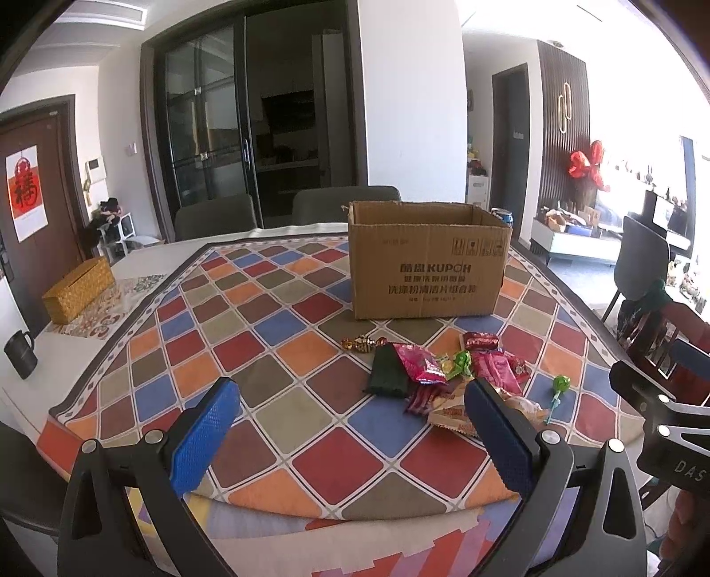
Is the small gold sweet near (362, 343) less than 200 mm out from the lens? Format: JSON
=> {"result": false}
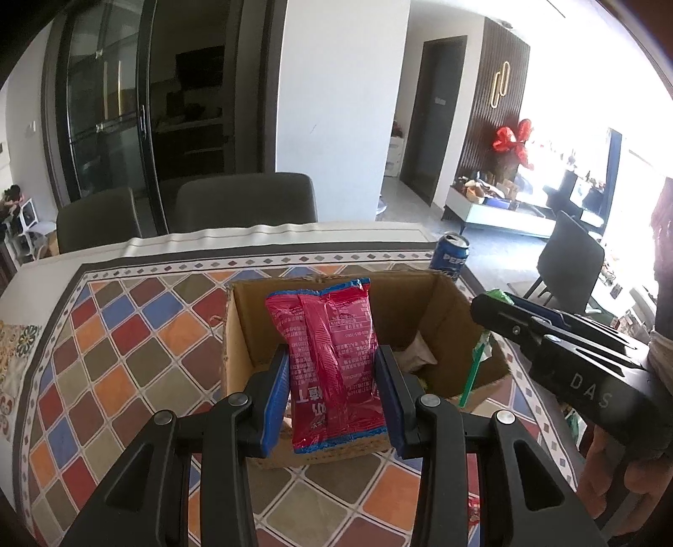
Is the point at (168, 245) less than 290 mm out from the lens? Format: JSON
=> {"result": false}
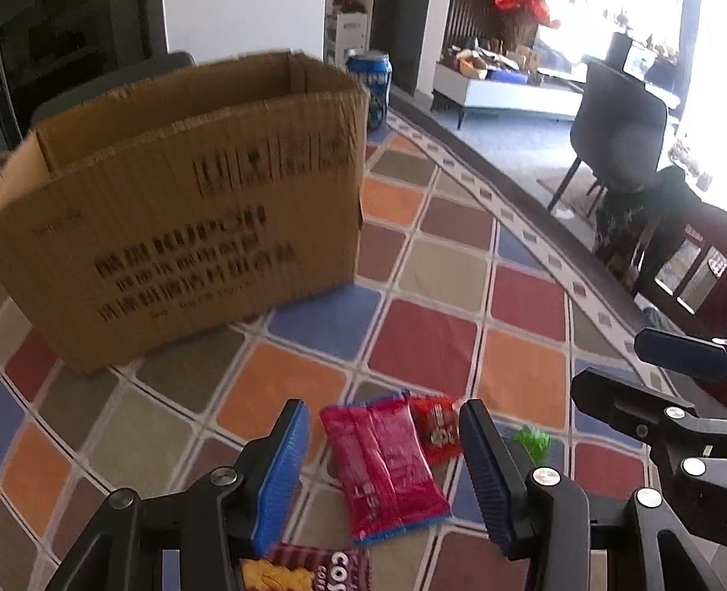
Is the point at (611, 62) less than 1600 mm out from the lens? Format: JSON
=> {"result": false}
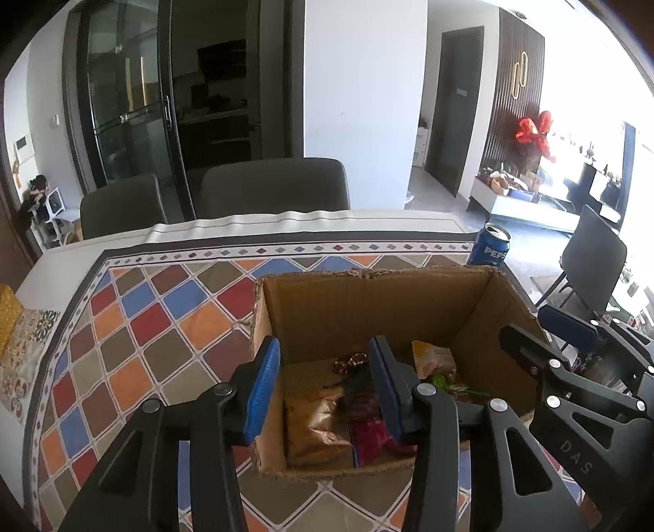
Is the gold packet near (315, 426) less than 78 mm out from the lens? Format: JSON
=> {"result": false}
